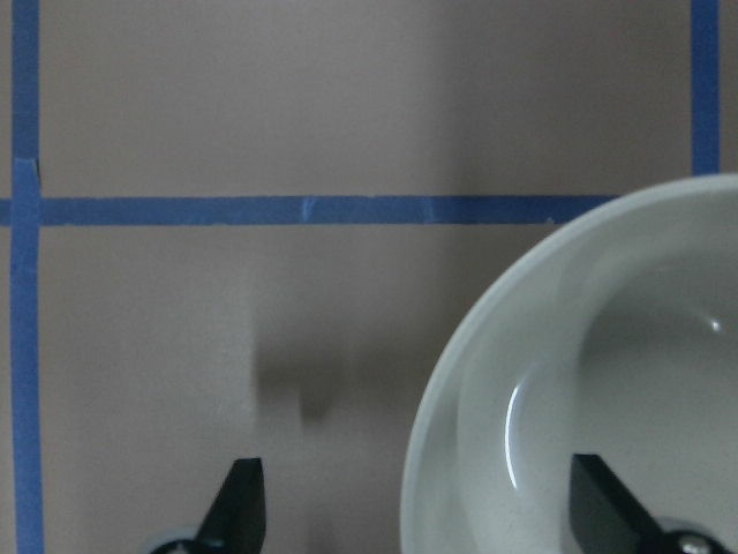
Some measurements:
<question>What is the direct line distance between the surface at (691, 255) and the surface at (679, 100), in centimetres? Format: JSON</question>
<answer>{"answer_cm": 6.0}</answer>
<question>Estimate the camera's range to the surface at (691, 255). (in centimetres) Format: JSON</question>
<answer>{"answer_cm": 15.9}</answer>
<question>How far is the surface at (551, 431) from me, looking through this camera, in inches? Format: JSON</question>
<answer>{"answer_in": 7.2}</answer>
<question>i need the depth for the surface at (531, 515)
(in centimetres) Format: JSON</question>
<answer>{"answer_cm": 18.5}</answer>
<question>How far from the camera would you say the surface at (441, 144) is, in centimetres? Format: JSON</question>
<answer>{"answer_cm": 18.3}</answer>
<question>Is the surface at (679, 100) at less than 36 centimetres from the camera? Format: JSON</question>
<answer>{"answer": true}</answer>
